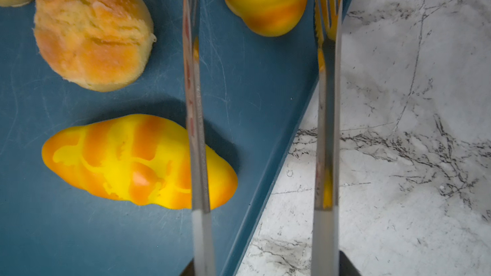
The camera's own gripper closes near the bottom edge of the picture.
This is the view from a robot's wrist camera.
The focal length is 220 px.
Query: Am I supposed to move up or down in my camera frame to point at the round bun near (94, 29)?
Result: up
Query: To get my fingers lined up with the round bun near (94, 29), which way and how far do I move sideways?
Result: left: 100 millimeters
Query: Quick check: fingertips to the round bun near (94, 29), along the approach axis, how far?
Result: ~77 millimeters
